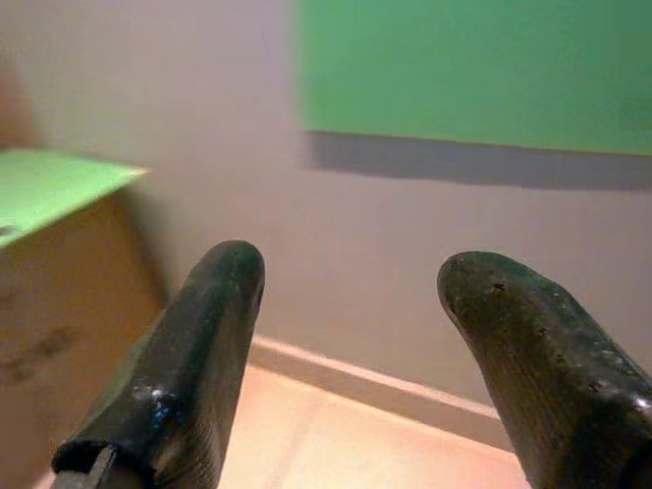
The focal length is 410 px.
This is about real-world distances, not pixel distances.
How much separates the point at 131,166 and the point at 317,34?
1.581 feet

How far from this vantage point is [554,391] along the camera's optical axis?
0.062 meters

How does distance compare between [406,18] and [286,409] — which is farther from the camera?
[286,409]

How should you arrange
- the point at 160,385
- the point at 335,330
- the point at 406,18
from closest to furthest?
the point at 160,385, the point at 406,18, the point at 335,330

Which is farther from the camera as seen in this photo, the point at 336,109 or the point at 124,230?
the point at 124,230

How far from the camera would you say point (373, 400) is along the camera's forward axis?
2.783ft

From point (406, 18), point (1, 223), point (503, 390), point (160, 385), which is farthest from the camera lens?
point (1, 223)

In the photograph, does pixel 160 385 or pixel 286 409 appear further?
pixel 286 409

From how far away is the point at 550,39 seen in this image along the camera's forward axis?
1.346ft

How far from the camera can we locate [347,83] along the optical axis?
509 mm

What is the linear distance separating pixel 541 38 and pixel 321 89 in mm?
250

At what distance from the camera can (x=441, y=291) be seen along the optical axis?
99 millimetres

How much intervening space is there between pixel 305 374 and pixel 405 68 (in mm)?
651

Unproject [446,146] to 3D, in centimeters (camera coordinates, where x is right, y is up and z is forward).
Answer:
(15.1, 11.8, 51.7)

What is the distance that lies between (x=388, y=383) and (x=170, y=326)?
0.813 metres

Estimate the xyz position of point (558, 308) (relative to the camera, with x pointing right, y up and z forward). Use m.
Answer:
(0.039, -0.011, 0.070)

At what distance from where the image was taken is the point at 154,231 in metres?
0.856

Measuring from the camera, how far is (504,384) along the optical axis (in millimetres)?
76

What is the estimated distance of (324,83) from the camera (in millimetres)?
520

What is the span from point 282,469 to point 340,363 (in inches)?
8.78

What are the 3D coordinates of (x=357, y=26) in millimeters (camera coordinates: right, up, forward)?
(35, 243, 469)

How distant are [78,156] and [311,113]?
55.0cm

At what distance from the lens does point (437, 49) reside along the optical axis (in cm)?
45.2
